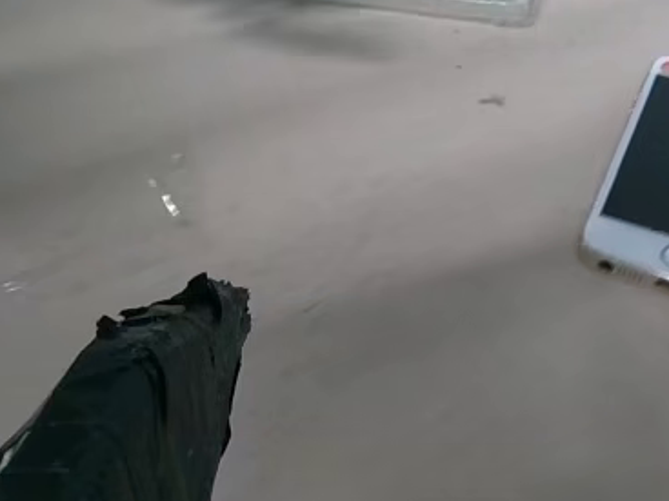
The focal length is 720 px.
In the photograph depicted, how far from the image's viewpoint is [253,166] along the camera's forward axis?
0.790ft

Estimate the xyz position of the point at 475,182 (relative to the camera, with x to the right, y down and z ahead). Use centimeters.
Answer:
(4.5, -2.2, 22.5)

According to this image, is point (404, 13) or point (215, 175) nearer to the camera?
point (215, 175)

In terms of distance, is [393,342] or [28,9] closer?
[393,342]

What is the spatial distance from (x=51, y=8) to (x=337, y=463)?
25.7cm

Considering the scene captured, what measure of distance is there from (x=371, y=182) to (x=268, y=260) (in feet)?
0.14

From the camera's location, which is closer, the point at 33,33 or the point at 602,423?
the point at 602,423

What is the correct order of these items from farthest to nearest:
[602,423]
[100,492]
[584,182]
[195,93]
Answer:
[195,93], [584,182], [602,423], [100,492]

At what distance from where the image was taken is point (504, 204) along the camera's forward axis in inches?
8.56

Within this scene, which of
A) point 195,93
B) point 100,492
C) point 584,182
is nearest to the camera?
point 100,492

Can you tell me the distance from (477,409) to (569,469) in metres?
0.03

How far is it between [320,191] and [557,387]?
0.322 ft

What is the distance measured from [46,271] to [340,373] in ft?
0.31

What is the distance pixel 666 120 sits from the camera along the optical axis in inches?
9.17

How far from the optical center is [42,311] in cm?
20.5

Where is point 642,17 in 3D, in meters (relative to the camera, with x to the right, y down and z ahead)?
(0.128, -0.098, 0.287)

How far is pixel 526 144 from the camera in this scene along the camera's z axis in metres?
0.24

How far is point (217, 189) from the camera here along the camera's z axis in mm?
234

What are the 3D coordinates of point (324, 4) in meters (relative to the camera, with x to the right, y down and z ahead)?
(-0.004, -0.107, 0.313)

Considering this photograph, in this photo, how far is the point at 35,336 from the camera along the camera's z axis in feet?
0.65

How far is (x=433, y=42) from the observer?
286mm

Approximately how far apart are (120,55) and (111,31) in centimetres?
2.0

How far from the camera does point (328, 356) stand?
183 mm
